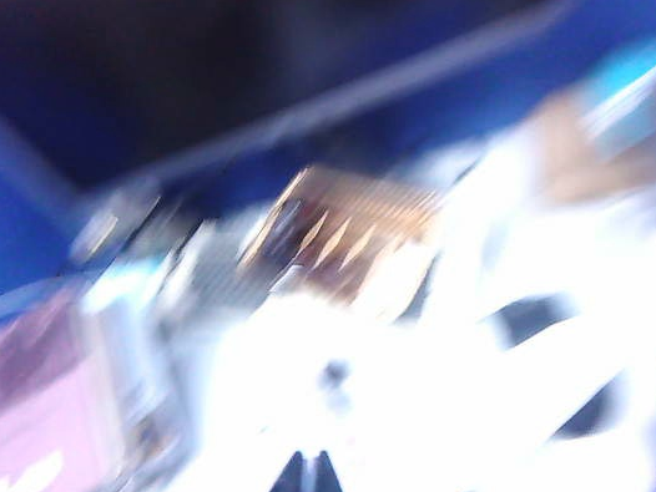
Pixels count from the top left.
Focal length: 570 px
Between point (294, 334) and point (521, 375), the more distant from the lens is point (294, 334).
Point (3, 117) has a depth from the camera of 69.8 centimetres.
Point (187, 344) appears at a camera distance of 72.1 centimetres.
